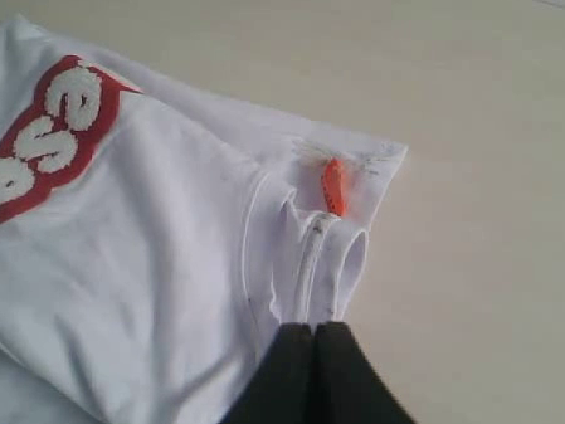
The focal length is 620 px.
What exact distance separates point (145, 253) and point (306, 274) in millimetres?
96

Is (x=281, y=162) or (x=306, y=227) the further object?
(x=281, y=162)

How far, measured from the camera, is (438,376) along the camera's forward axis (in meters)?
0.341

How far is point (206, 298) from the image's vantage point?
349mm

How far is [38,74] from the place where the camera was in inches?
16.98

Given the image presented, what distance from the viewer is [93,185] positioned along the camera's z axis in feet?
1.264

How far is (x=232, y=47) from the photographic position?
1.599ft

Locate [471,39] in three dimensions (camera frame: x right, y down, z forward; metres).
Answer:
(0.152, -0.139, 0.494)

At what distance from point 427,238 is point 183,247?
15.2cm

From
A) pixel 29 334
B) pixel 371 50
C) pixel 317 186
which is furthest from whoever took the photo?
pixel 371 50

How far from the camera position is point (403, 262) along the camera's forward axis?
380mm

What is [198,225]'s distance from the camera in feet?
1.207

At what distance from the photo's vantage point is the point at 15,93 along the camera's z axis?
436 mm

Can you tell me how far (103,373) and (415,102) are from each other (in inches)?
11.16

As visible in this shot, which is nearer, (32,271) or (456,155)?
(32,271)

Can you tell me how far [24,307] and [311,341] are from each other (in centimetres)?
26.4

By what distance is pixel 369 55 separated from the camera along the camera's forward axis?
0.483 meters

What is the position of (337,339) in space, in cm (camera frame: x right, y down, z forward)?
(1.0, 2.2, 10.8)

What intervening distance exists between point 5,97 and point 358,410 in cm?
41.9

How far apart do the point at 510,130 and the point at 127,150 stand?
0.871ft

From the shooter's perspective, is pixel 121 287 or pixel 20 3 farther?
pixel 20 3

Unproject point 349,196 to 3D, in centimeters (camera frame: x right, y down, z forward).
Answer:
(4.1, -0.9, 38.1)

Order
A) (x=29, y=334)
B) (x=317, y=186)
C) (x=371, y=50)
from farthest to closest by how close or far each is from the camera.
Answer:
1. (x=371, y=50)
2. (x=317, y=186)
3. (x=29, y=334)
